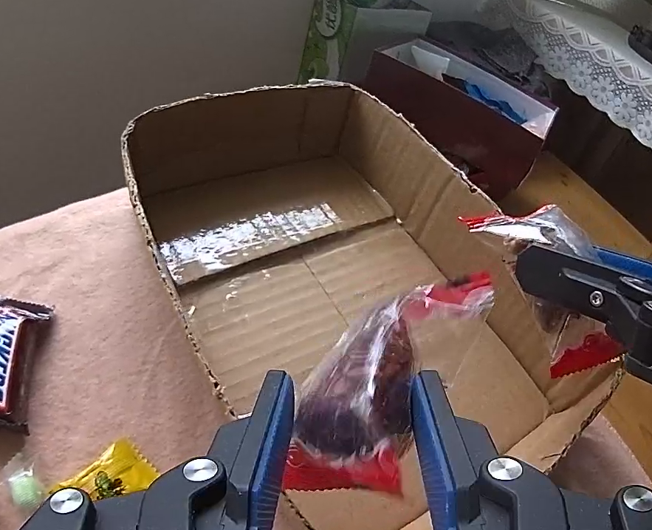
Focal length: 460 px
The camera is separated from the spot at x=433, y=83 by 64.6 cm.
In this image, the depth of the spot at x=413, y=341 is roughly 11.6 cm.
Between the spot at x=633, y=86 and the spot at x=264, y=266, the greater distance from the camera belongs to the spot at x=633, y=86.
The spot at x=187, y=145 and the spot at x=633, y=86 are 94.3 cm apart.
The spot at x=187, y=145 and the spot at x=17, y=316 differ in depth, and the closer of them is the spot at x=17, y=316.
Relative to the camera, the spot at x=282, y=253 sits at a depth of 26.6 cm.
